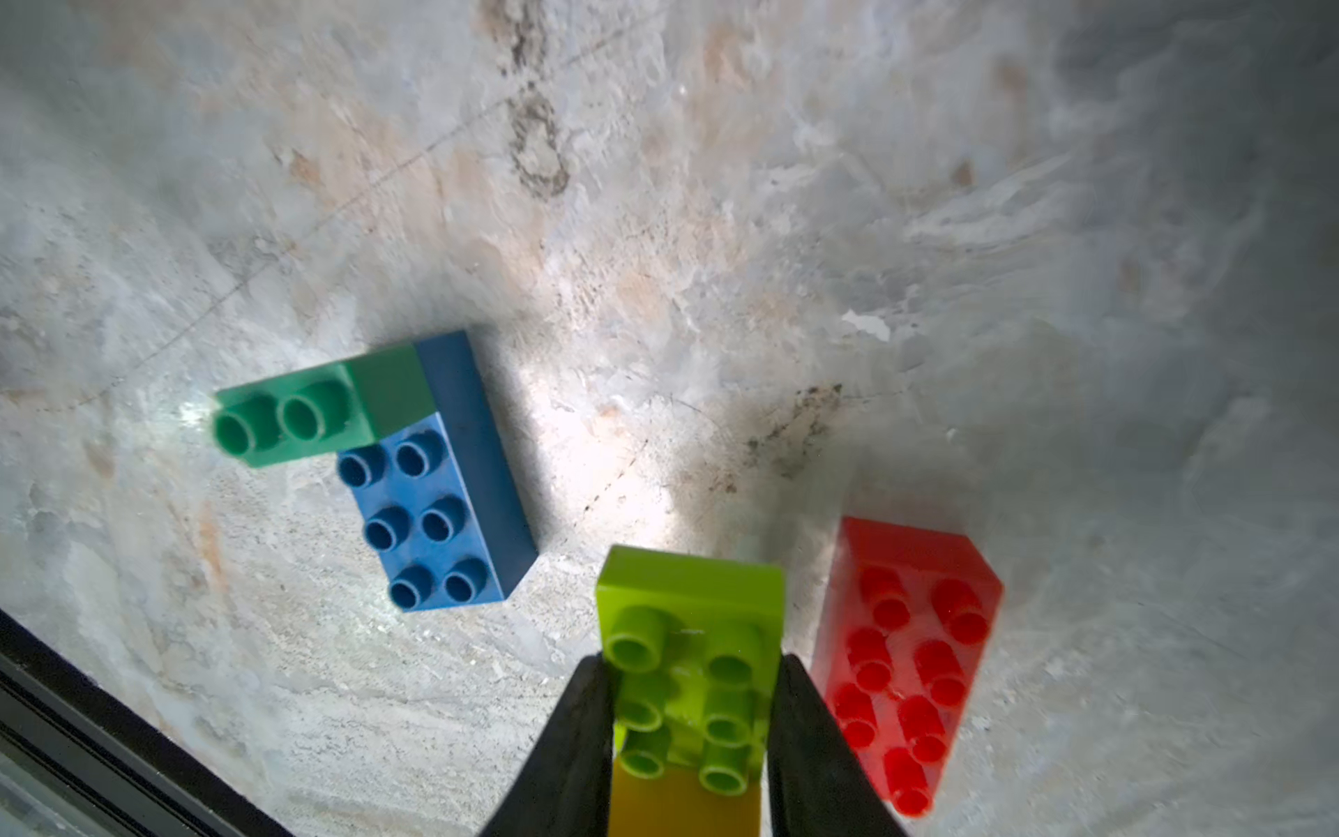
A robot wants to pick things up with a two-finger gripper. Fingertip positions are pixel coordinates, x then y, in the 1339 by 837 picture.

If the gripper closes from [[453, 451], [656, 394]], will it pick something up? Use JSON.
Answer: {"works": false, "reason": "finger_hits_object"}

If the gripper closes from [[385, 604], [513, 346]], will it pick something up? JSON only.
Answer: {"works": true}

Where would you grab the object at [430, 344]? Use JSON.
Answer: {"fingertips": [[340, 491], [522, 459]]}

